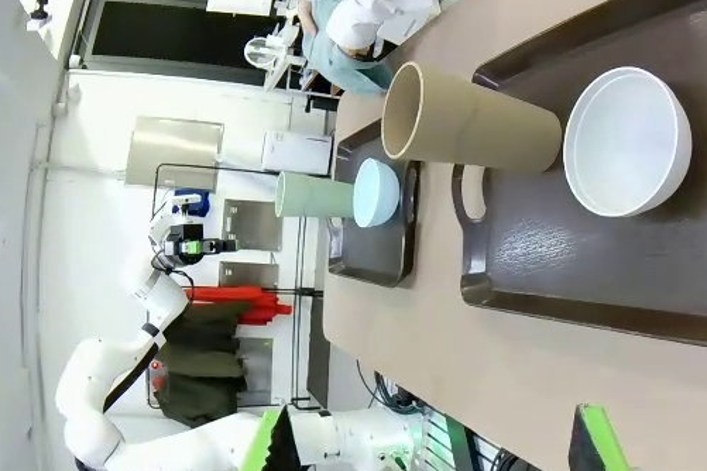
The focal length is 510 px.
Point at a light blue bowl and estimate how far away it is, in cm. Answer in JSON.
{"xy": [377, 189], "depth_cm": 78.2}
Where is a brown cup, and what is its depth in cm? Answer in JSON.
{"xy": [439, 119], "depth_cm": 41.0}
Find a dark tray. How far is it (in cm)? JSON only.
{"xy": [696, 270], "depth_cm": 34.5}
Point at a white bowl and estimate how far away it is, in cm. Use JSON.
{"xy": [627, 140], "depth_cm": 39.1}
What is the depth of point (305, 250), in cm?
453.9
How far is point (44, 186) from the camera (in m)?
3.478
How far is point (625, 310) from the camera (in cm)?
40.1
